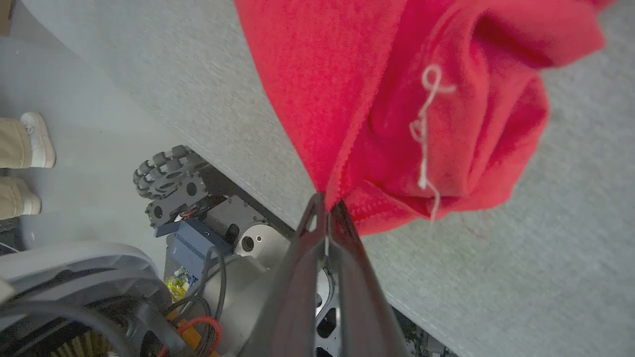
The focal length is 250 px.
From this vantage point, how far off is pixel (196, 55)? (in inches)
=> 6.2 inches.
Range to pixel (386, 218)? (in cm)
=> 12.1 centimetres.
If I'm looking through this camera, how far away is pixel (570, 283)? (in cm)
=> 9.9 centimetres.
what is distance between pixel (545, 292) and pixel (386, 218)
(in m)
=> 0.075 metres.
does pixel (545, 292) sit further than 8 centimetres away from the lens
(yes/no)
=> Yes.
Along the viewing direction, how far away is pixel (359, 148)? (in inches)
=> 4.6 inches.
